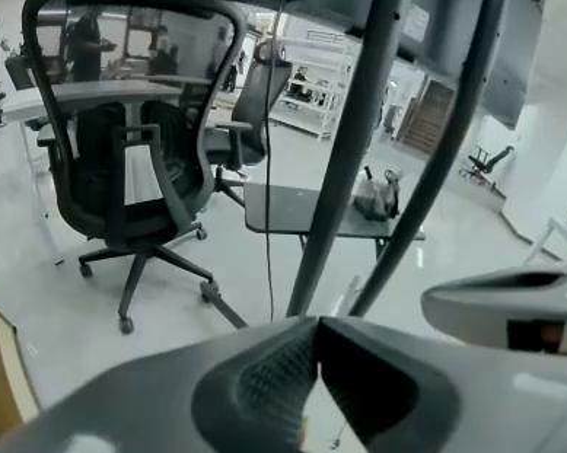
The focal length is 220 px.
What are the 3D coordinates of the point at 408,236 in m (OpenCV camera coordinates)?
(0.268, 0.025, 0.427)

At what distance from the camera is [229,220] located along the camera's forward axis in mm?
1407

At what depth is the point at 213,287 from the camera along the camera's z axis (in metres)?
0.921

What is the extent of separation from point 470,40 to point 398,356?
555mm

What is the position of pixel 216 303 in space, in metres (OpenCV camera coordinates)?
(-0.263, 0.301, 0.836)

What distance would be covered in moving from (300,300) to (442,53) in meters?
0.584

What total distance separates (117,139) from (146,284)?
685mm

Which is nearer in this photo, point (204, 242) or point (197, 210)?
point (197, 210)

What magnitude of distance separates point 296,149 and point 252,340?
3.198 m

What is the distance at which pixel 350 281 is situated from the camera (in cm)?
117.4

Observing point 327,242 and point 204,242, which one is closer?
point 327,242

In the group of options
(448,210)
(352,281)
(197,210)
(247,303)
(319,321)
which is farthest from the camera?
(448,210)

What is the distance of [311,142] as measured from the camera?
11.627ft

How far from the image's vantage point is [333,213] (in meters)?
0.344

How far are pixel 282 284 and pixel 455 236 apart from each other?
1961 mm

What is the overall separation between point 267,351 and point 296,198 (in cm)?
46.7

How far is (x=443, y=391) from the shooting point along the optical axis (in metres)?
0.043

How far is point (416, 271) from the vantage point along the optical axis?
4.419ft

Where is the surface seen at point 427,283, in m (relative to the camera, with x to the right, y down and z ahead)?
(0.950, 0.399, 1.268)

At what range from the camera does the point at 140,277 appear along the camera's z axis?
36.49 inches

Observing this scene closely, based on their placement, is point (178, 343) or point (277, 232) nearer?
point (277, 232)

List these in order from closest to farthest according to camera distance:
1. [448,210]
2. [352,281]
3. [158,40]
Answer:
[158,40] < [352,281] < [448,210]

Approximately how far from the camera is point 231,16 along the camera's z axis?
0.398 meters
